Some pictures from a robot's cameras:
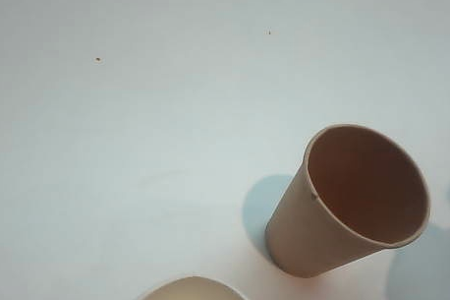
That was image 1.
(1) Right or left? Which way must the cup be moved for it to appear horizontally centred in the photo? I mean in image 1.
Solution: left
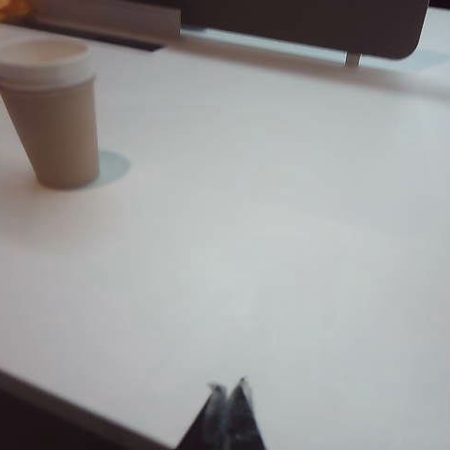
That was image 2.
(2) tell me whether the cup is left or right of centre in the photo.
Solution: left
